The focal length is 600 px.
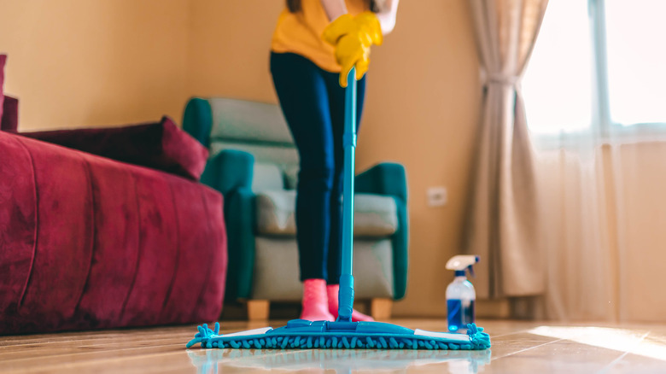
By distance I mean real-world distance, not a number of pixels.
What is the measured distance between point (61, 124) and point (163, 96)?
0.80m

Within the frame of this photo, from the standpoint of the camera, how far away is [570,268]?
2.66 m

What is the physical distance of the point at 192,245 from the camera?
1.68 metres

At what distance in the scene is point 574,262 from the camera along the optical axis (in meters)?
2.66

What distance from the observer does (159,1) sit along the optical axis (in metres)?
3.54

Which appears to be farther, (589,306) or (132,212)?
(589,306)

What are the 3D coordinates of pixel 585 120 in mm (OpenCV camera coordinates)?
(1135, -298, 2719)

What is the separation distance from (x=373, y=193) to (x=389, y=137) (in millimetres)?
654

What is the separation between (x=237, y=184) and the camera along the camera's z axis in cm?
240

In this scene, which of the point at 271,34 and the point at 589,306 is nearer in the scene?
the point at 589,306

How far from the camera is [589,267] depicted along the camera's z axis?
2609 mm

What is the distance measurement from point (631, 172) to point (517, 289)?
716 mm

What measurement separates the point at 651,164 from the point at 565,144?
0.36 m

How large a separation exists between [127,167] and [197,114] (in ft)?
5.25

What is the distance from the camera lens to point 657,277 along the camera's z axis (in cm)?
254

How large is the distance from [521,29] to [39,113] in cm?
225

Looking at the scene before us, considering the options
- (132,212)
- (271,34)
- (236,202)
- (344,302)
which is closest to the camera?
(344,302)

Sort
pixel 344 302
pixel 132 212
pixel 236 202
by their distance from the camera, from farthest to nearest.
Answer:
pixel 236 202 → pixel 132 212 → pixel 344 302

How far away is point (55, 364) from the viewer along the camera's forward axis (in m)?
0.68

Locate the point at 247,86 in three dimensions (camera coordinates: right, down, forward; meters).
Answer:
(-0.51, -0.60, 3.62)

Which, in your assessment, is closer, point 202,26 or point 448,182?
point 448,182

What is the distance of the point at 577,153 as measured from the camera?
2.72 meters

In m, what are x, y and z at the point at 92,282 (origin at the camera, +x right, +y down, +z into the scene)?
(-0.53, 0.21, 1.34)
